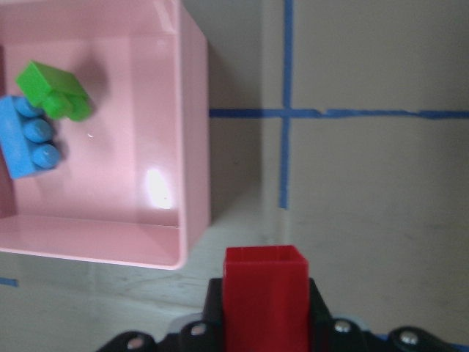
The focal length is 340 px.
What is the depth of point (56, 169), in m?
0.428
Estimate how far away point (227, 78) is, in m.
0.370
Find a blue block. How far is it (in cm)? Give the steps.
Pixel: (25, 132)
Opposite edges: (13, 96), (37, 173)
Span in the image = √((37 − 13)² + (173 − 96)²) = 81 px
Real span ≈ 9.3 cm
Distance from the camera = focal length × real span ÷ span in the image = 340 × 9.3 ÷ 81 = 39.0 cm
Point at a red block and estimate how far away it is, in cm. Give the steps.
Pixel: (266, 279)
Opposite edges: (223, 298), (308, 298)
Span in the image = 308 − 223 = 85 px
Real span ≈ 3.3 cm
Distance from the camera = focal length × real span ÷ span in the image = 340 × 3.3 ÷ 85 = 13.2 cm
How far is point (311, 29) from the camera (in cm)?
34.6
